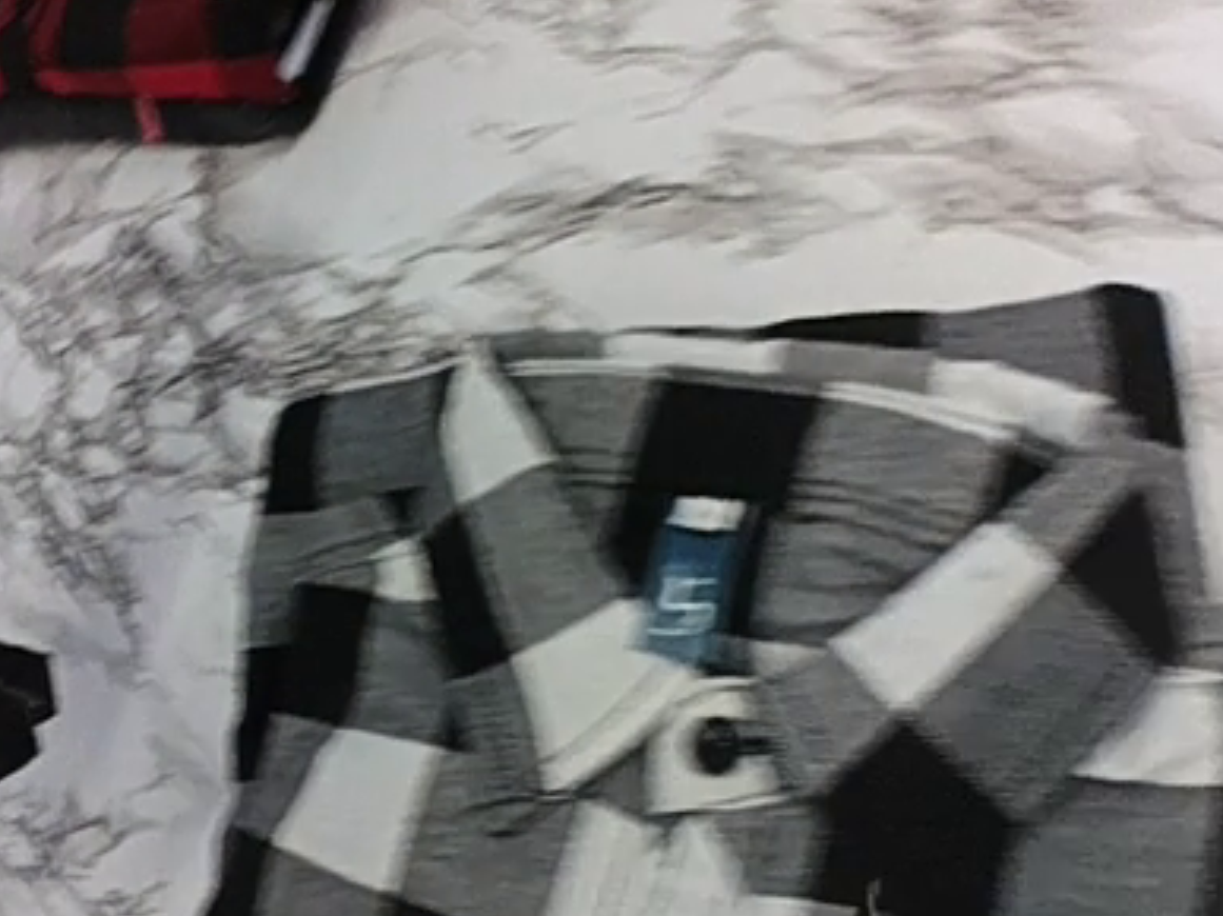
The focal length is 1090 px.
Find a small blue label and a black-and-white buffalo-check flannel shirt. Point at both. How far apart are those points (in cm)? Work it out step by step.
Small blue label: at (699, 538), depth ≈ 22.4 cm
Black-and-white buffalo-check flannel shirt: at (554, 870), depth ≈ 21.6 cm
Offset across the image ≈ 7.5 cm
Depth offset = 22.4 − 21.6 = 0.8 cm
Straight-line distance = √(offset across the image² + depth offset²) = √(7.5² + 0.8²) = 7.5 cm
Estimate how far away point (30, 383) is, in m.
0.424
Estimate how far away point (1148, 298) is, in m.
0.213
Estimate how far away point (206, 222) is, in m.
0.401
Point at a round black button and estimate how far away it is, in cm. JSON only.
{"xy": [715, 747], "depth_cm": 21.1}
